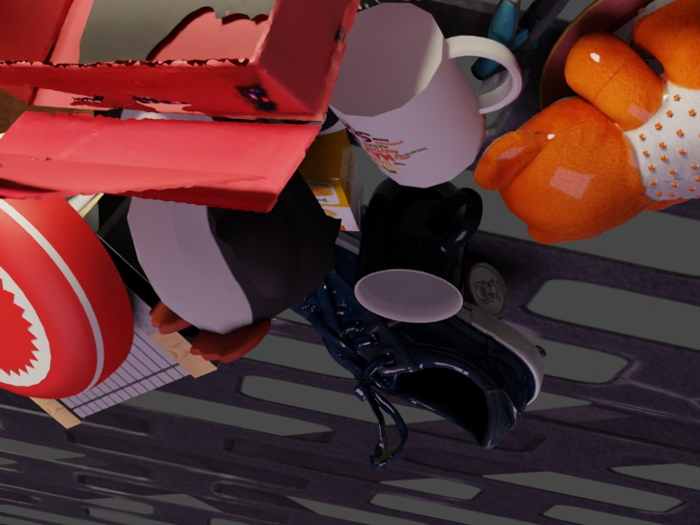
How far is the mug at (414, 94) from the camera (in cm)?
52.0
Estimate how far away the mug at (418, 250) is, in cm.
69.2
